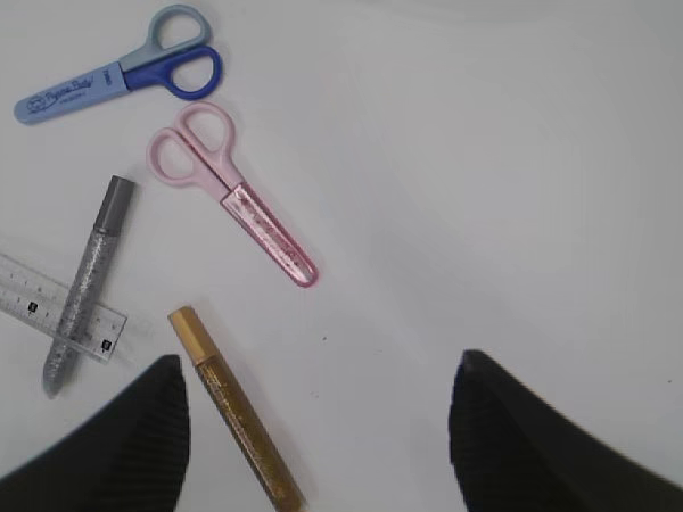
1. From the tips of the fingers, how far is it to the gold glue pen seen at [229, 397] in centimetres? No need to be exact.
20 cm
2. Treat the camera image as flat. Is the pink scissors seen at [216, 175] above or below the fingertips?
Above
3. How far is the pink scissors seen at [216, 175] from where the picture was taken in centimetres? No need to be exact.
32 cm
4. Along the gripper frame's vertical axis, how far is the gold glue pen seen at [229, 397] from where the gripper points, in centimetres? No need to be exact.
Down: 13 cm
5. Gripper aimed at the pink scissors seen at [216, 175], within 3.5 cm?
No
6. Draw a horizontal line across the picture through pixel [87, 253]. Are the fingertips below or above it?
Below
